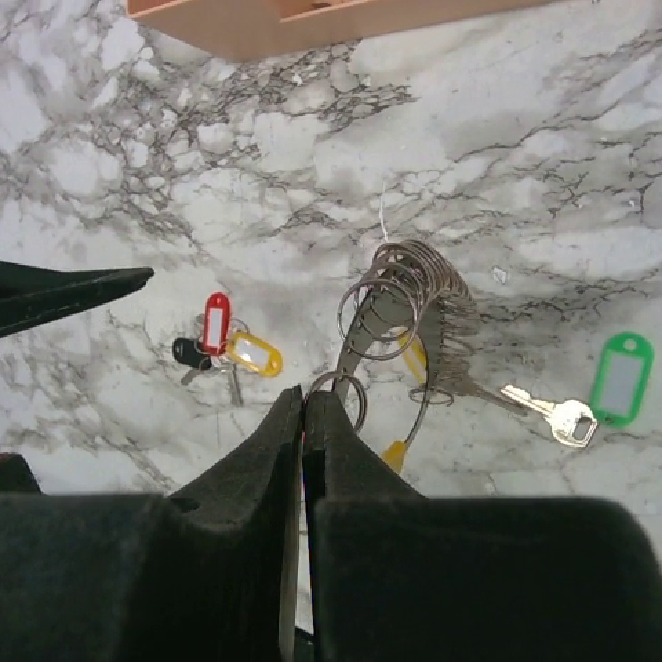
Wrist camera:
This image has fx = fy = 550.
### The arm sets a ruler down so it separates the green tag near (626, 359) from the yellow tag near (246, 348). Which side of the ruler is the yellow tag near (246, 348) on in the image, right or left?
Left

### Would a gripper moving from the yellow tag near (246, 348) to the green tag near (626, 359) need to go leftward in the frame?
No

